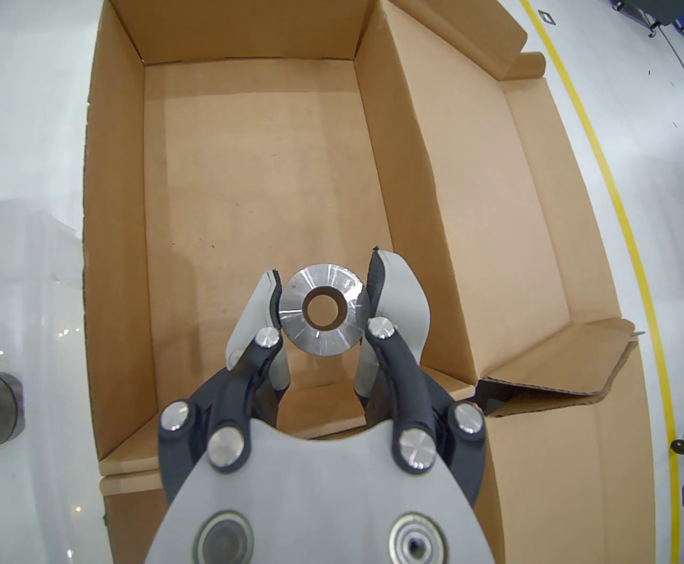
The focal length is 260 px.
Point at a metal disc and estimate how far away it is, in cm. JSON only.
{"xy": [333, 281], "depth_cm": 11.7}
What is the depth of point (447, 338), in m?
0.173
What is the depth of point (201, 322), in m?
0.196
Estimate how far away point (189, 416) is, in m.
0.069
